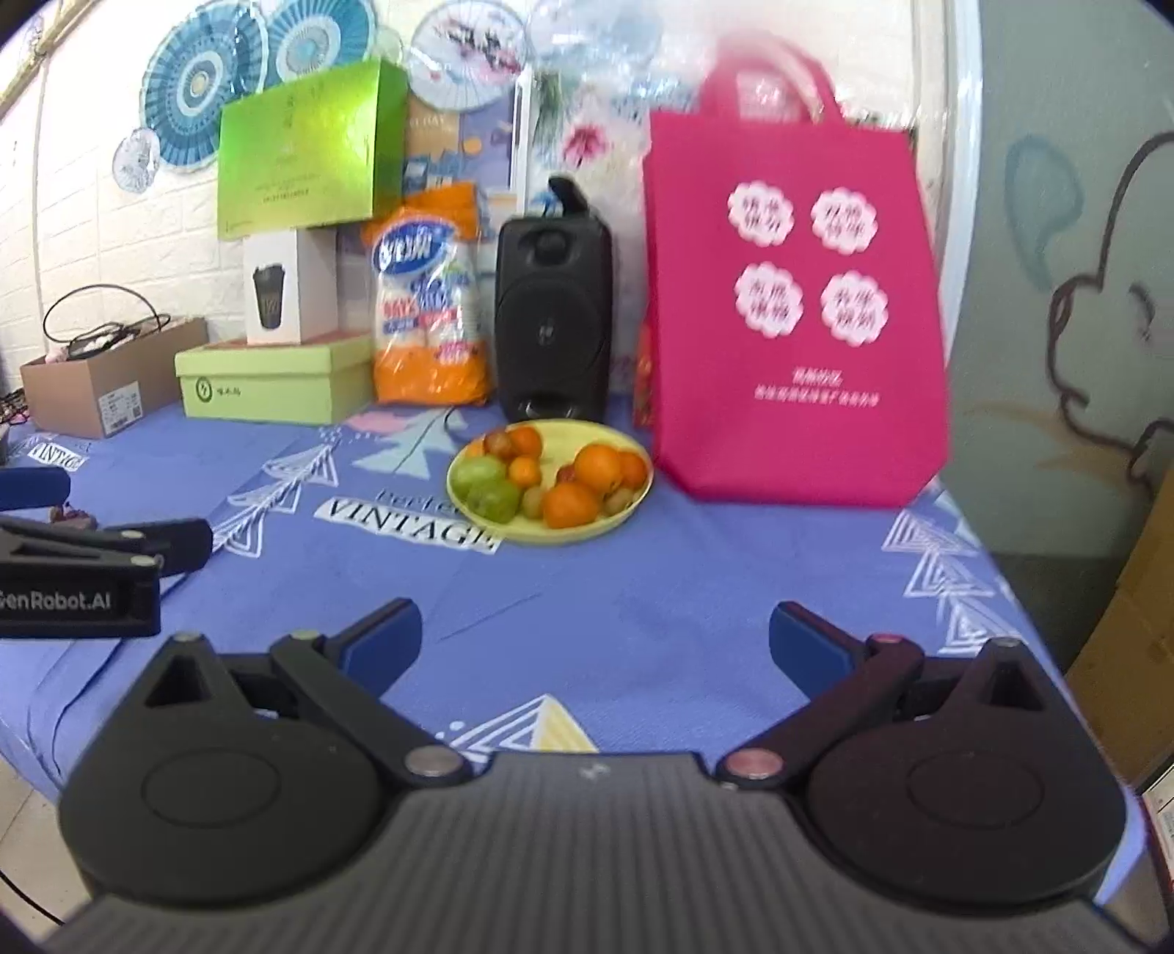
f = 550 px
Question: The large orange at (569, 505), the cardboard box at (312, 150): which is bigger in real life?
Answer: The cardboard box.

Question: From the viewpoint of the camera, is the large orange at (569, 505) to the right or left of the cardboard box at (312, 150)?
Answer: Right.

Question: The cardboard box at (312, 150) remains still. In the picture, must the large orange at (569, 505) travel down or up to get to it?
Answer: Up.

Question: To bring the cardboard box at (312, 150) to the yellow plate at (564, 439), should the robot move it toward the left or the right side of the image?
Answer: Right.

Question: Which vertical direction in the image is the yellow plate at (564, 439) from the cardboard box at (312, 150)? Answer up or down.
Answer: Down.

